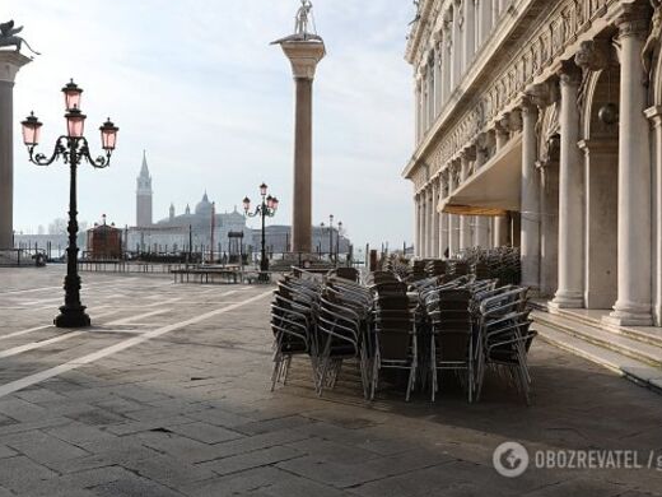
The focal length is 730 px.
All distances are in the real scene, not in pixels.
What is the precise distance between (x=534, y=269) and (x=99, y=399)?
34.2 ft

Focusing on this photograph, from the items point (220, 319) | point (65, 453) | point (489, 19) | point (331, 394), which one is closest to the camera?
point (65, 453)

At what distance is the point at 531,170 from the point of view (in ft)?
48.4

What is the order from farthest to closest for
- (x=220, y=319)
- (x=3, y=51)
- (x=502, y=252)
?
(x=3, y=51) → (x=502, y=252) → (x=220, y=319)

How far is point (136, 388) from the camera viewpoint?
6.44 meters

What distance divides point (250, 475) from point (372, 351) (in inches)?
94.5

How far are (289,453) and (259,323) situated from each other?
8.10m

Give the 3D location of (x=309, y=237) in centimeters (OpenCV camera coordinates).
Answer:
(-111, -58, 3893)

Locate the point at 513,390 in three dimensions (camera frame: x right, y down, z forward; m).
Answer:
(1.59, 1.23, 6.32)

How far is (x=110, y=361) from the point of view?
801 cm

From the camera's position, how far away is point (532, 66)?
1482 centimetres

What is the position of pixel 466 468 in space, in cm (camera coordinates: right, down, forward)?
(76, 123, 409)

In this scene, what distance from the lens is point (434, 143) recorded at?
33.4 metres

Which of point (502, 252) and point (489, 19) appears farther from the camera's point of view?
point (489, 19)

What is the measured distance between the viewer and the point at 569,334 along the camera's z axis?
9.71 metres

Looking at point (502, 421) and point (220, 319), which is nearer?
point (502, 421)

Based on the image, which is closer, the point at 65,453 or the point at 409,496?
the point at 409,496

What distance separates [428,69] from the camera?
40.0m

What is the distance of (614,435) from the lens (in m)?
4.79

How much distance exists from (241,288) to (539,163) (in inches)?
482

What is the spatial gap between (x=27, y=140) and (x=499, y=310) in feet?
33.1

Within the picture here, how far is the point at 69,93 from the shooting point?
12247mm

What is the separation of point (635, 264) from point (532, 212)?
5341mm
